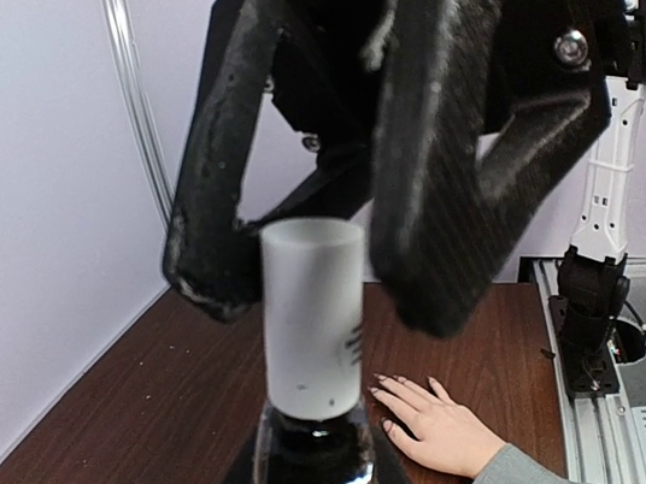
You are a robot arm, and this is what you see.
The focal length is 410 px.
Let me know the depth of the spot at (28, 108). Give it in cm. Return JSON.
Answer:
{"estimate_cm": 51.5}
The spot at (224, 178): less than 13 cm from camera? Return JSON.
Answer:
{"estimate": true}
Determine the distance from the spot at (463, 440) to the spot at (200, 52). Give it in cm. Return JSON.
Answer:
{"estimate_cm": 72.4}
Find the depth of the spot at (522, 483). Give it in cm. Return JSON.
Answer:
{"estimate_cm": 28.2}
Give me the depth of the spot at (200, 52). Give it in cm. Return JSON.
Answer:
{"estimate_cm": 66.5}
